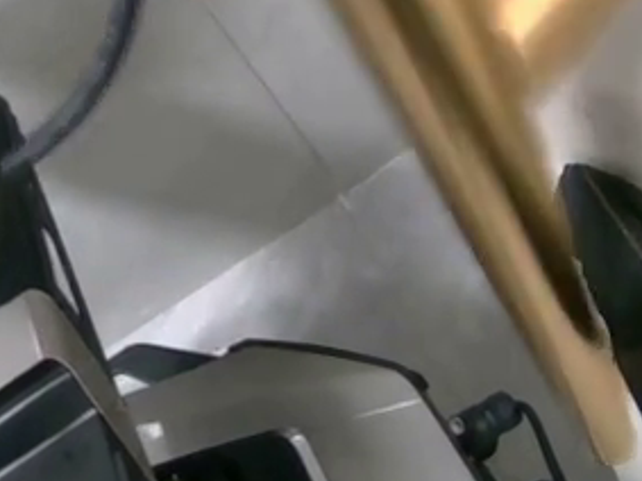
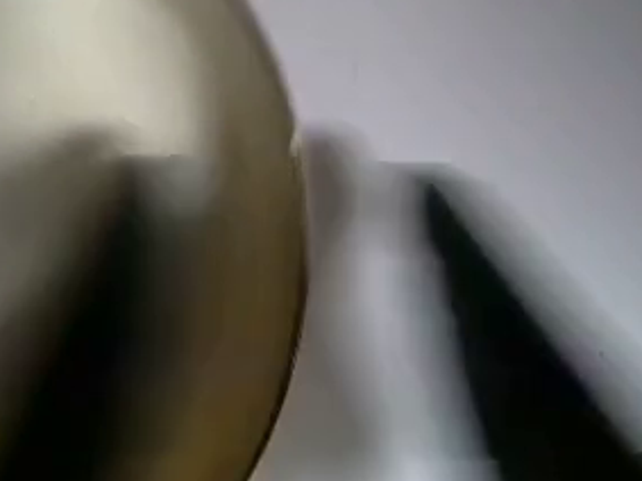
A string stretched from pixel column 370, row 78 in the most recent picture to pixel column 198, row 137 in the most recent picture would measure 5 cm.
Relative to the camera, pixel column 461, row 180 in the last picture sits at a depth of 17 cm.
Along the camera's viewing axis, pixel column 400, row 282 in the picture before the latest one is 84 cm out.
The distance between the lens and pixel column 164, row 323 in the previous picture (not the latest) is 96 cm.
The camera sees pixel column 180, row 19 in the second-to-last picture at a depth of 66 cm.
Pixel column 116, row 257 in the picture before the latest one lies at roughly 87 cm from the camera.
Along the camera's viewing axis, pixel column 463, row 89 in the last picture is 17 cm out.
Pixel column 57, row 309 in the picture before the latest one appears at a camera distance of 40 cm.
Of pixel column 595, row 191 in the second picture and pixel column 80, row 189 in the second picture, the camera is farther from pixel column 595, row 191 in the second picture.
